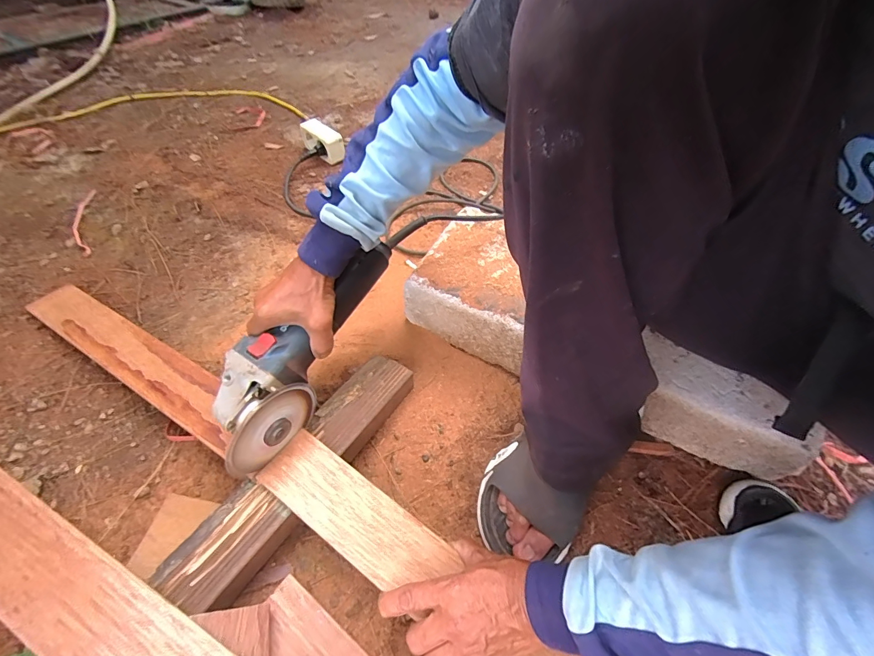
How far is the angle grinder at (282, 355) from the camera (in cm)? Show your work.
Endpoints: (359, 251), (245, 477)
Actual size ≈ 28.3 cm
Size in the image = sqrt((359 - 245)^2 + (477 - 251)^2) = 253 px
Focal length ≈ 390 px
Distance from the camera = focal length * actual size / size in the image = 390 * 28.3 / 253 = 43.6 cm
